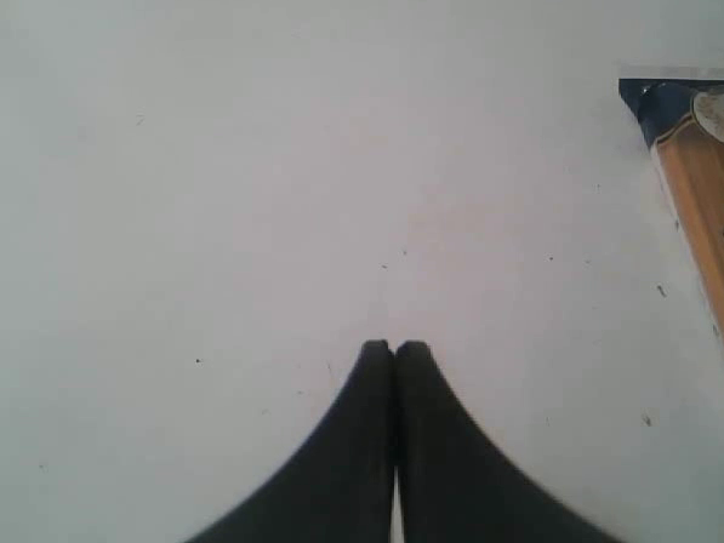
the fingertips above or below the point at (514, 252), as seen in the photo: Below
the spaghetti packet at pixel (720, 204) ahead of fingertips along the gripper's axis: 19.4 cm
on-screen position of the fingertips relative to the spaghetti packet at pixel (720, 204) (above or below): Below
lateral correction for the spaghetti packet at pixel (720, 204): Right
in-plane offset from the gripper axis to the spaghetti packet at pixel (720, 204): 17.1 cm to the right, then 2.7 cm down
